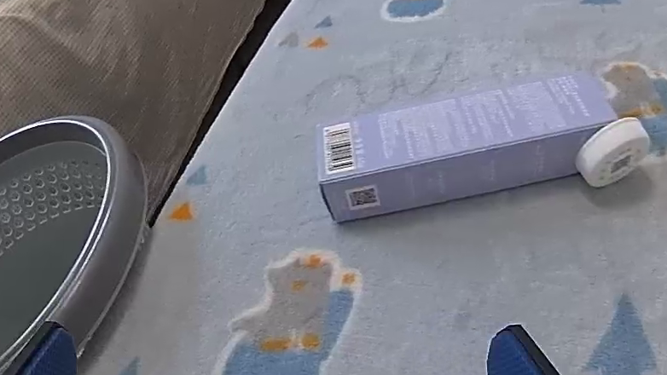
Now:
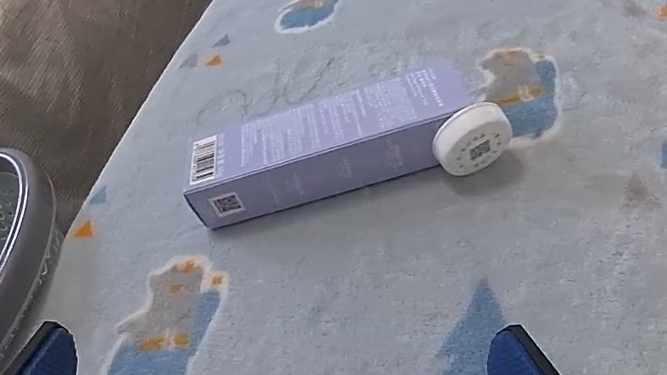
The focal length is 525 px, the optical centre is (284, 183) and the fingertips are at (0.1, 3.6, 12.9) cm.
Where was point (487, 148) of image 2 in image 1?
[626, 163]
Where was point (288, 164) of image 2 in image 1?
[436, 161]
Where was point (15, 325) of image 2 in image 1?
[105, 314]
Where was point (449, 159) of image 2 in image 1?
[593, 170]
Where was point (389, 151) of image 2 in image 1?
[534, 156]
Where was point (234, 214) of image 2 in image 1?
[368, 208]
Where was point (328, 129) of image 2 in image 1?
[476, 128]
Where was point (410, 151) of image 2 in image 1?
[553, 158]
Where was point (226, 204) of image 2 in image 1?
[362, 198]
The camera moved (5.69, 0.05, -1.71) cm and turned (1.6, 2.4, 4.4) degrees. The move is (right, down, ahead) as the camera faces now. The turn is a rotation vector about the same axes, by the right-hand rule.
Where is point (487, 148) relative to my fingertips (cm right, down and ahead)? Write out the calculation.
Same point in image 1: (626, 163)
Lens distortion: too large to triangulate
Depth by eye ≈ 23.7 cm
Right of the camera ≈ 9.7 cm
Down from the camera ≈ -1.7 cm
Offset = (right, down, depth) − fingertips = (9.7, -1.7, 23.7) − (0.1, 3.6, 12.9) = (9.6, -5.3, 10.8) cm
Between the fingers? no
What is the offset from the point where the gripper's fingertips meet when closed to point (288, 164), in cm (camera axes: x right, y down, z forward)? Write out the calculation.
Same point in image 1: (436, 161)
Lens distortion: small
With the camera's turn undone = (436, 161) rotated by (-1.6, -2.4, -4.4) degrees = (411, 165)
Disparity in x = 411 − 288 = 123 px
Pixels from centre = 411 − 284 = 127 px
Depth = (focal length × move right − pixels from centre × move ahead) / disparity = (525 × 5.69 − 127 × (-1.71)) / 123 = (2987.25 − (-217.17)) / 123 = 3204.42 / 123 = 26.1 cm
Right of the camera = (x − centre x) × depth / focal length = (288 − 284) × 26.1 / 525 = 0.2 cm
Down from the camera = (y − centre y) × depth / focal length = (164 − 183) × 26.1 / 525 = -0.9 cm
Offset = (right, down, depth) − fingertips = (0.2, -0.9, 26.1) − (0.1, 3.6, 12.9) = (0.1, -4.5, 13.2) cm
Between the fingers? no
